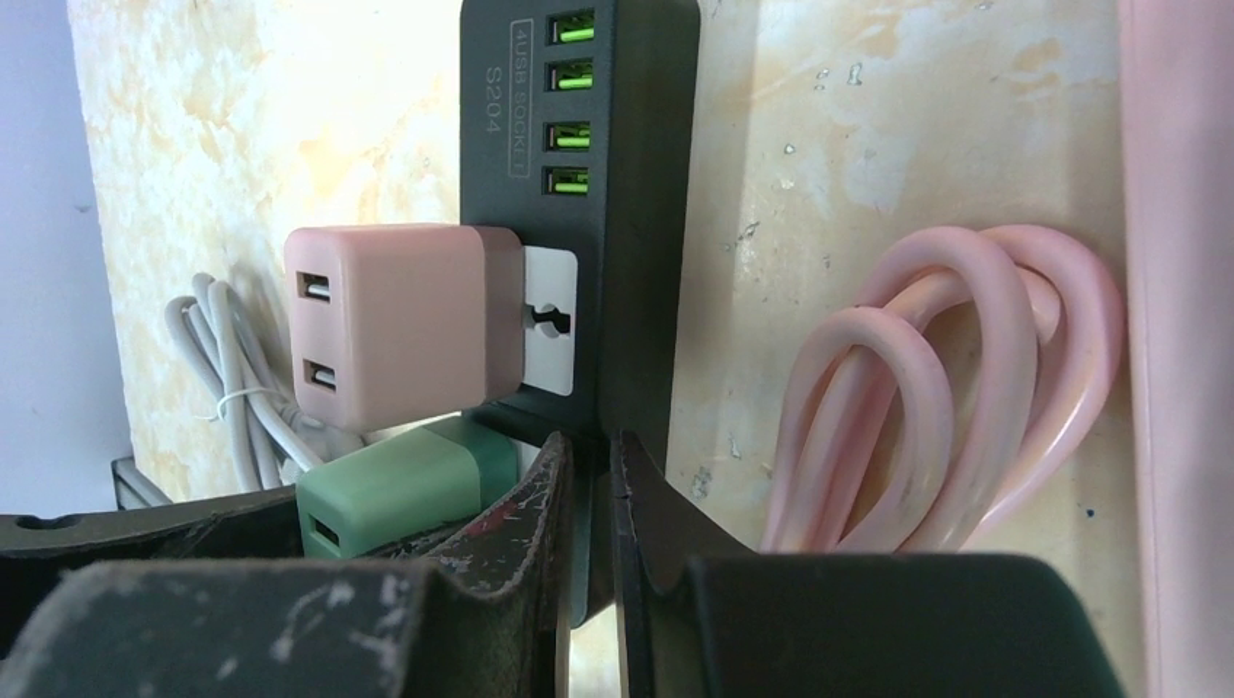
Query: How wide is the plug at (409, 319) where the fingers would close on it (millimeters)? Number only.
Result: 48
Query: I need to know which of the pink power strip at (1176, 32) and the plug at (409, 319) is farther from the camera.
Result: plug
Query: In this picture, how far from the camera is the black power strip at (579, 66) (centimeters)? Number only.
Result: 13
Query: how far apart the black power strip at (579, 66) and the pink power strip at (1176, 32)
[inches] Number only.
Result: 4
